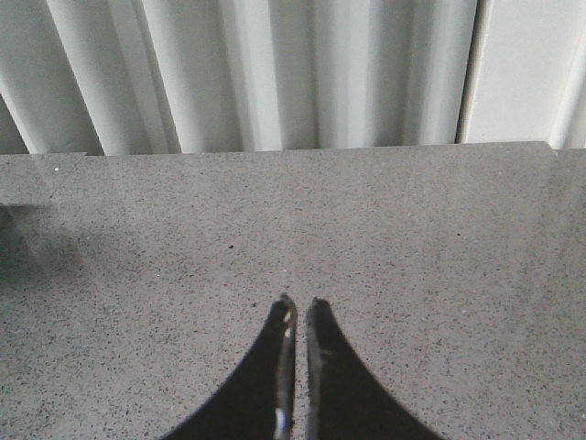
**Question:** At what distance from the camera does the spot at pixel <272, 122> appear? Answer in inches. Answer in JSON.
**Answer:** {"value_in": 25.9}

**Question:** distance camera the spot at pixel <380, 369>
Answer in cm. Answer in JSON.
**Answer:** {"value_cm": 37.1}

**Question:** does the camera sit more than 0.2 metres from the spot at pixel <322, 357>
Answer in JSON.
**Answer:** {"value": false}

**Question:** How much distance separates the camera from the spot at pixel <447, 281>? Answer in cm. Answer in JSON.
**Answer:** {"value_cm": 44.1}

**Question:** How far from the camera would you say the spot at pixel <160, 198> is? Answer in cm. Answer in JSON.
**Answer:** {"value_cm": 59.1}

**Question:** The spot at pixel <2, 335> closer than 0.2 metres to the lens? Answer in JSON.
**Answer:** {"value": false}

